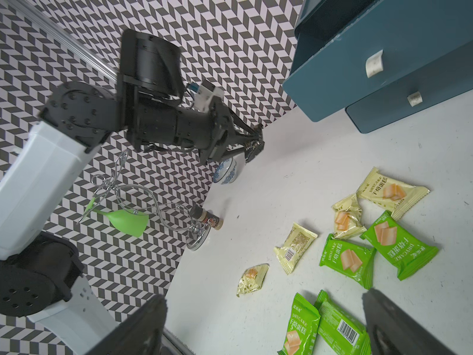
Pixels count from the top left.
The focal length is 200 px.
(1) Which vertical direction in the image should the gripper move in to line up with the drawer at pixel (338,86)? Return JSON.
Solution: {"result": "up"}
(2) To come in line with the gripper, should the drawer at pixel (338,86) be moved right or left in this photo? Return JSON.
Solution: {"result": "left"}
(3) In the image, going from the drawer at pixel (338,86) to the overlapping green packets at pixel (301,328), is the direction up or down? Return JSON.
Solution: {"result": "down"}
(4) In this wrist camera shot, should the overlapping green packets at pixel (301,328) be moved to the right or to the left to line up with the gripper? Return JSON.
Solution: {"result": "left"}
